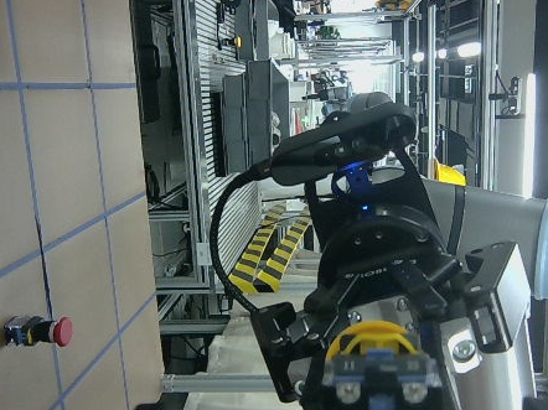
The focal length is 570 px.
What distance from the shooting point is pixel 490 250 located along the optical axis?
1.000 ft

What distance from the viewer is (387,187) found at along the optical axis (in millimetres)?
337

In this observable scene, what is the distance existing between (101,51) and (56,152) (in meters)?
0.270

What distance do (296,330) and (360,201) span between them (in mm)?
91

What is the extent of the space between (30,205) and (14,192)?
0.043m

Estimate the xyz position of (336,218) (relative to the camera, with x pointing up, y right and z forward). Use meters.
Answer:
(-0.008, 0.037, 0.341)

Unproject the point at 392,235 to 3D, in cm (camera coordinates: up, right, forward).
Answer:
(-1.7, 6.4, 30.7)

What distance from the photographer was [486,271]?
269mm

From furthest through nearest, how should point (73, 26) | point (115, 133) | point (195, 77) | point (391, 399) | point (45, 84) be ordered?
point (195, 77)
point (115, 133)
point (73, 26)
point (45, 84)
point (391, 399)

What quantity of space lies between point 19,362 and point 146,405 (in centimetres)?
75.1

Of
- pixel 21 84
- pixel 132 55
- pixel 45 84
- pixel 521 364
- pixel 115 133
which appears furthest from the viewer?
pixel 132 55

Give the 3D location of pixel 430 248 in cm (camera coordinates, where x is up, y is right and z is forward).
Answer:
(-2.3, 8.4, 30.6)

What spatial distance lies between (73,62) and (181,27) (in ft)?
3.062

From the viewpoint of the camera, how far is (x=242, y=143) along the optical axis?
82.79 inches

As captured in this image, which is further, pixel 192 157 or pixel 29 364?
pixel 192 157

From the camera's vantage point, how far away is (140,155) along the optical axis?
4.244 ft

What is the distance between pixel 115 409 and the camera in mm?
1133

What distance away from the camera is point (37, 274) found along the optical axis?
2.806 feet

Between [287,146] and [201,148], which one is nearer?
[287,146]

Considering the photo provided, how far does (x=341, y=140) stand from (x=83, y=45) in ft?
2.715

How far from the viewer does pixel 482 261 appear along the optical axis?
28.9 centimetres

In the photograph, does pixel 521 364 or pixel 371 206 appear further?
pixel 521 364

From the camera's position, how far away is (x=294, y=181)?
1.092 ft
